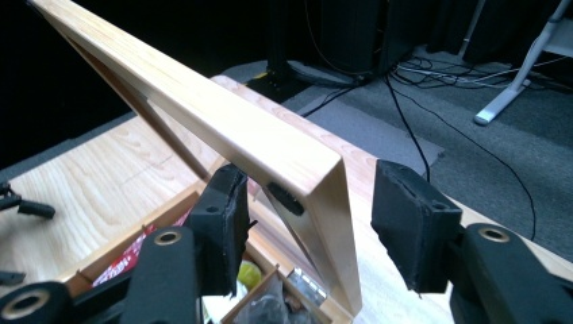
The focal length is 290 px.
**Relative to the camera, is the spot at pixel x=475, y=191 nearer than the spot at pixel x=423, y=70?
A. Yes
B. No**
A. Yes

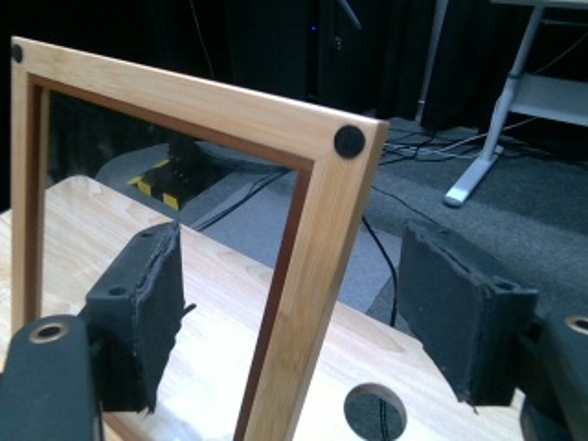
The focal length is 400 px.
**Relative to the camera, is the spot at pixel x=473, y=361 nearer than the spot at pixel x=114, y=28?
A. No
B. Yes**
B. Yes

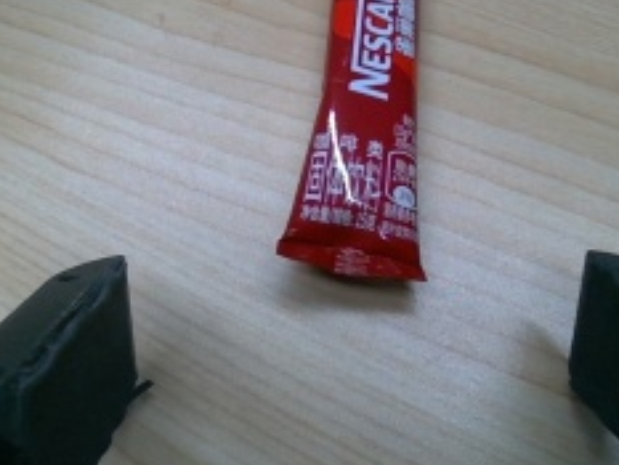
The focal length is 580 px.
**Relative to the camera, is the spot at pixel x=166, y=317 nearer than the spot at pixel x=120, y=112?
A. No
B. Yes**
B. Yes

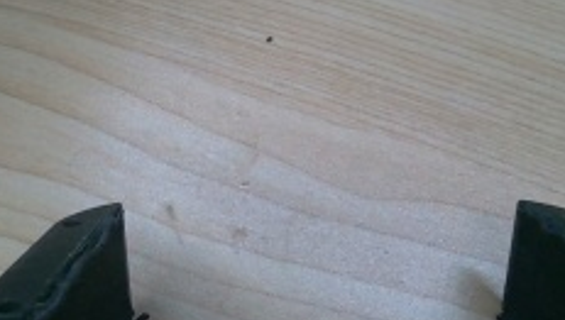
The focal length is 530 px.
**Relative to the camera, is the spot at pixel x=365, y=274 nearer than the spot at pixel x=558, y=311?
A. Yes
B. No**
B. No

